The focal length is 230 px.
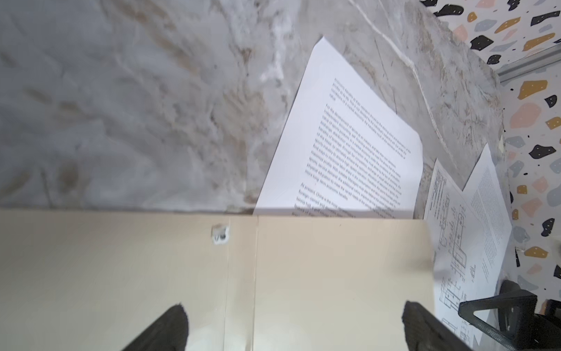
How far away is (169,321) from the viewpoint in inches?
3.32

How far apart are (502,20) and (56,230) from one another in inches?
27.79

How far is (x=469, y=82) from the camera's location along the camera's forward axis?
44.8 centimetres

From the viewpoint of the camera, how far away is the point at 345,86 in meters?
0.25

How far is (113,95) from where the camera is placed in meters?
0.15

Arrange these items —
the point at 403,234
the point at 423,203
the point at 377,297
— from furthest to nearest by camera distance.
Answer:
the point at 423,203, the point at 403,234, the point at 377,297

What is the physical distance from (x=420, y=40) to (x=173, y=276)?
0.43 m

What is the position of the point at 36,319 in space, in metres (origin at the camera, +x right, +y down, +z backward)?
(-0.117, 0.065, -0.118)

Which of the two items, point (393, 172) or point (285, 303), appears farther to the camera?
point (393, 172)

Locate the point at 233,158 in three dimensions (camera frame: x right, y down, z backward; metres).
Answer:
(-0.034, -0.011, -0.179)

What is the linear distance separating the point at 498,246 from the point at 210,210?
58.2 centimetres

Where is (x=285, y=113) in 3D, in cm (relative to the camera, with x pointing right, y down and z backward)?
(0.5, -5.0, -20.8)

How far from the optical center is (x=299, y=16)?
0.756ft

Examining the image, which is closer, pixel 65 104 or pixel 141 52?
pixel 65 104

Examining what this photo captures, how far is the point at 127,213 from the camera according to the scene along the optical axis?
0.463ft

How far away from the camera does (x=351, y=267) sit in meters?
0.23

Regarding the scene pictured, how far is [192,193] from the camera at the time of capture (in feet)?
0.53

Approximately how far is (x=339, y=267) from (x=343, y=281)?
14 millimetres

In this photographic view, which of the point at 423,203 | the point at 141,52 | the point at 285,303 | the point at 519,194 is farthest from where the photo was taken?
the point at 519,194

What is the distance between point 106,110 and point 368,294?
25.9 centimetres

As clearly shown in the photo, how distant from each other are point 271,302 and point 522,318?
28.3cm

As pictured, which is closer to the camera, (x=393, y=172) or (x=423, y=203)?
(x=393, y=172)

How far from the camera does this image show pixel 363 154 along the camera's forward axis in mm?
256
